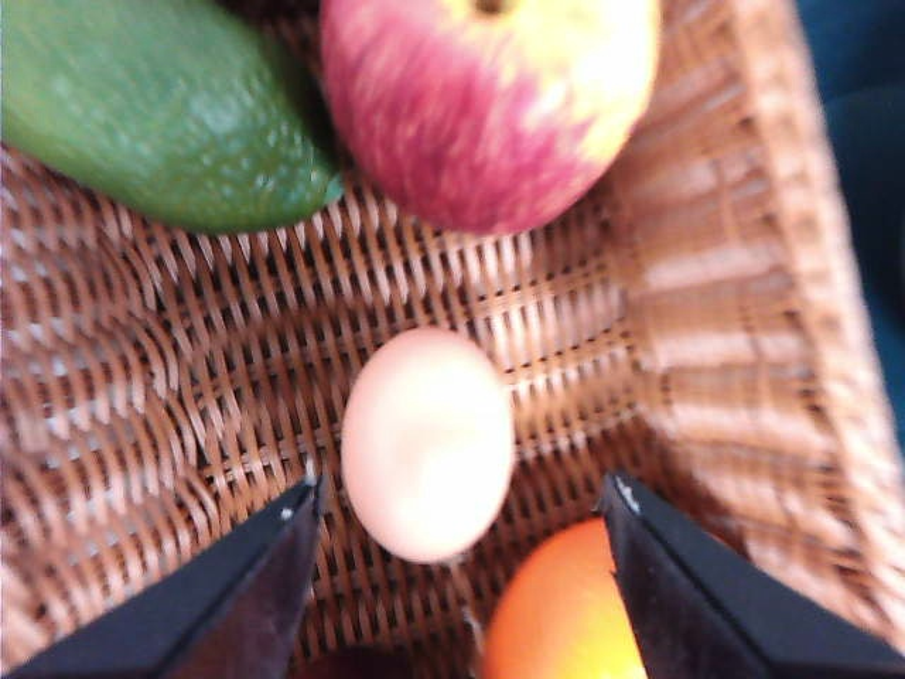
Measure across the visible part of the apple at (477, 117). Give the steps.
Physical size ≈ 6.5 cm
Edge pixels: (333, 117), (642, 117)
Apparent size = 642 − 333 = 309 px
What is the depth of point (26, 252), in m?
0.150
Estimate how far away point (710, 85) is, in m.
0.147
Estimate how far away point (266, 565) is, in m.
0.095
